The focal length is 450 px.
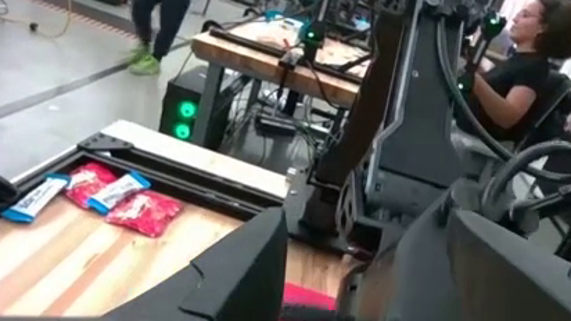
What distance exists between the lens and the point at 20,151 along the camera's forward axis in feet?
7.402

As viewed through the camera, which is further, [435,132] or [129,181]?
[129,181]

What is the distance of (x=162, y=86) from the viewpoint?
3.530 m

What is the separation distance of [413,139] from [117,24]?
496.7 centimetres

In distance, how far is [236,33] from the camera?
6.067ft

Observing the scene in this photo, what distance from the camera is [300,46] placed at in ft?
6.042

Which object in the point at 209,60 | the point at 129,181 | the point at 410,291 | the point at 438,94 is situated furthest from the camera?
the point at 209,60

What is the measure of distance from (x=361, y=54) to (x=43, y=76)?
2.164 metres

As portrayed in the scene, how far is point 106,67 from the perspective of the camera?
11.655 ft

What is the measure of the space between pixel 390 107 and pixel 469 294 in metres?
0.221

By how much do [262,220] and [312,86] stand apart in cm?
155.9

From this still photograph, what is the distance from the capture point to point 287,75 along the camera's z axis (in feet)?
5.368

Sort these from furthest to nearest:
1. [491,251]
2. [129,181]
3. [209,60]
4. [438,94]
[209,60]
[129,181]
[438,94]
[491,251]

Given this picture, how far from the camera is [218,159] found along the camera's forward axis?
0.812 metres

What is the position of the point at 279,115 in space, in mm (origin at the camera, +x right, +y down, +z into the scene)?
(-31, -281, 2812)

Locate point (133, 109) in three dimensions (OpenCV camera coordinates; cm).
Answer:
(-97.3, -33.0, 301.5)

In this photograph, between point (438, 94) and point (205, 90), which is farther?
point (205, 90)

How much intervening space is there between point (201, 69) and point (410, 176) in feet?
7.348

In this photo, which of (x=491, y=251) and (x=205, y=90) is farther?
(x=205, y=90)

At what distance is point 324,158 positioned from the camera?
1.998ft

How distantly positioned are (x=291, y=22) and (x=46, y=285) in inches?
76.55

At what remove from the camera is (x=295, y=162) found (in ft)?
8.321

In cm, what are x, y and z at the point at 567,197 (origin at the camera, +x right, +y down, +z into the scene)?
(38.3, 5.0, 57.3)
